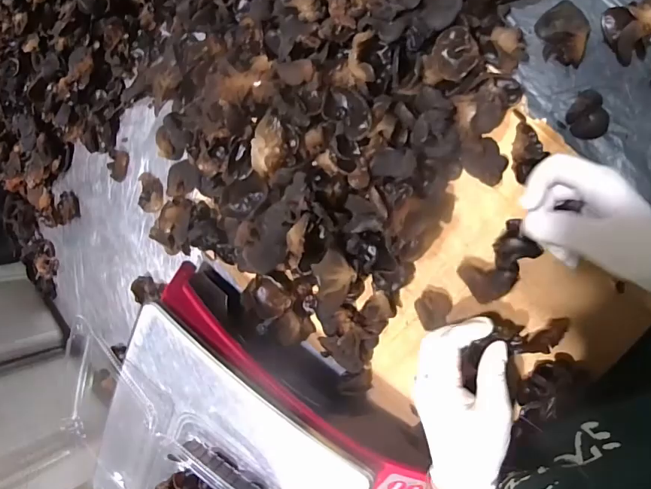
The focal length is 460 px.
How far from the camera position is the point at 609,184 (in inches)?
9.68

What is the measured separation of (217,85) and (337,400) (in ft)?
0.925

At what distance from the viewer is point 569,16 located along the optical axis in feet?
0.936

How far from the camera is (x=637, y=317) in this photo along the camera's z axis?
306 mm

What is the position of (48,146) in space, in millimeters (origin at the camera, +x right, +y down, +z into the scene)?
(-325, -101, 455)

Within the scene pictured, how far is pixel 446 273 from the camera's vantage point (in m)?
0.359

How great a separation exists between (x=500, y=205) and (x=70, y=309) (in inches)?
20.40

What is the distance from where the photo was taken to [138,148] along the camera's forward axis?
45.8 cm

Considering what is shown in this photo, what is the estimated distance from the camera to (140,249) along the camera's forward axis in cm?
46.8

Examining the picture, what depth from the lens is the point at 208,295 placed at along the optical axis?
1.340 feet

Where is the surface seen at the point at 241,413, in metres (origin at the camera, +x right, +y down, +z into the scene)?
(-0.066, 0.122, 0.322)

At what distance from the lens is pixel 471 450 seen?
0.915ft

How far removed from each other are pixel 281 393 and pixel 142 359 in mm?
117

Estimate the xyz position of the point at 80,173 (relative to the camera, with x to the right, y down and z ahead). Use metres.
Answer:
(-0.293, -0.074, 0.486)

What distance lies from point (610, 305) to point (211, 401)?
0.319 meters

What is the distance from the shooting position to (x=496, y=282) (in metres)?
0.328
